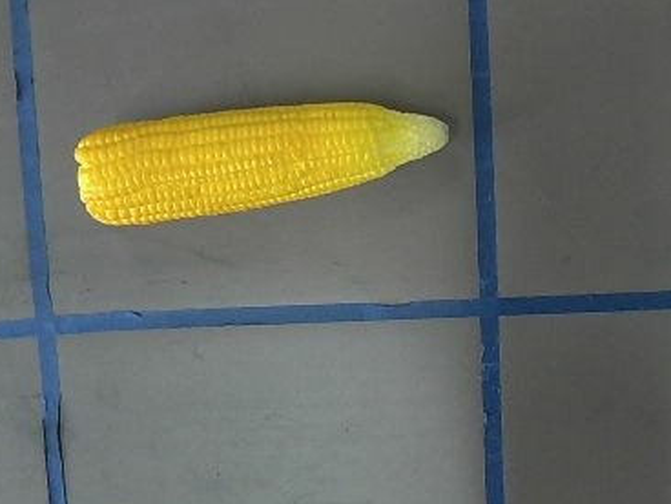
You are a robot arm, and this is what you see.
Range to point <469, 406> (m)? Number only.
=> 0.447
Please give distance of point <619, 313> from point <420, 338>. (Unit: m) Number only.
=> 0.106
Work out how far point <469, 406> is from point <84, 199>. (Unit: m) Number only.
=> 0.222
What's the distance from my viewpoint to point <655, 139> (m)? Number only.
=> 0.422
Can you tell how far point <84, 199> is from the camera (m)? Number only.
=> 0.426
